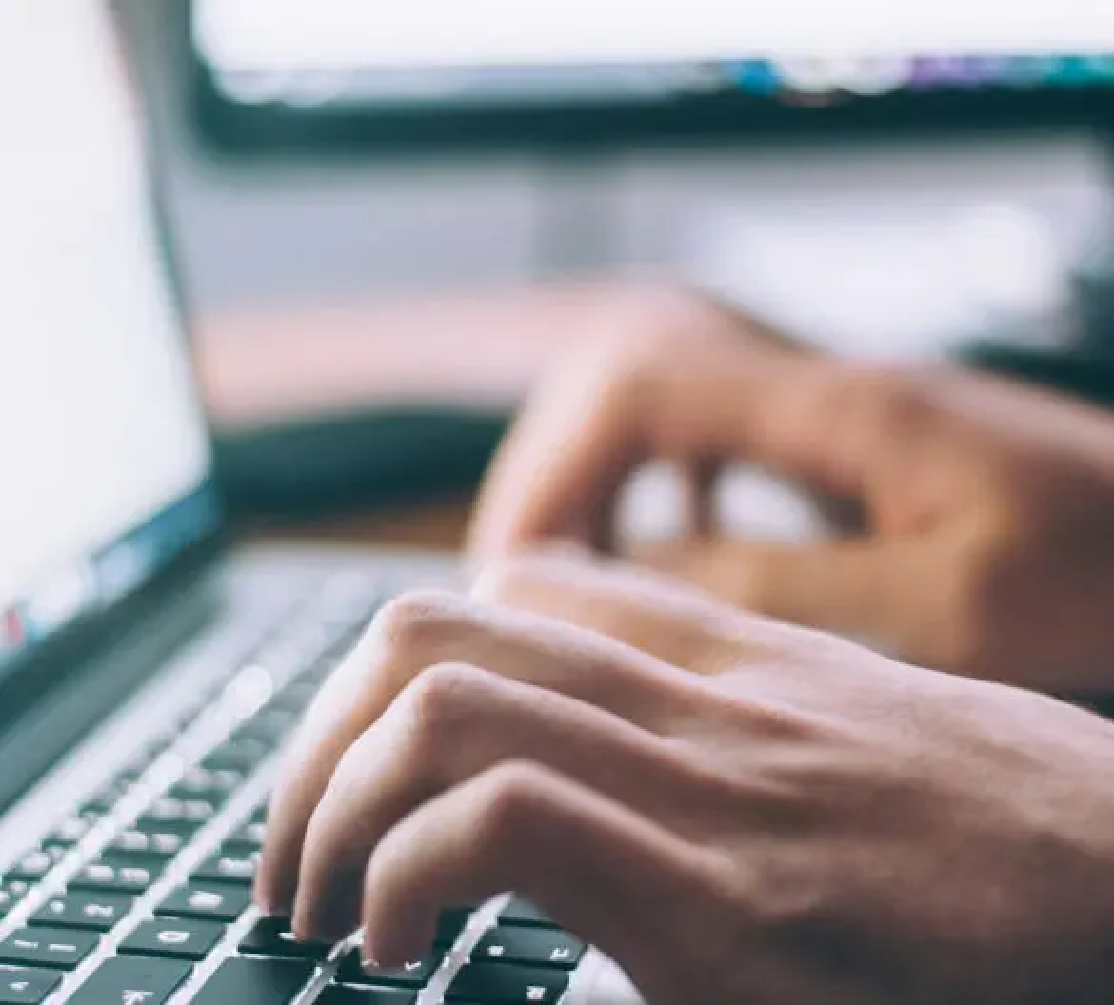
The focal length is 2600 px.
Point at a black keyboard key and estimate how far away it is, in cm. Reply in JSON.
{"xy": [256, 983], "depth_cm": 36.7}
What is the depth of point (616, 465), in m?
0.506
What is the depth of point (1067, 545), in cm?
48.0
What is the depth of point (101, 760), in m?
0.438
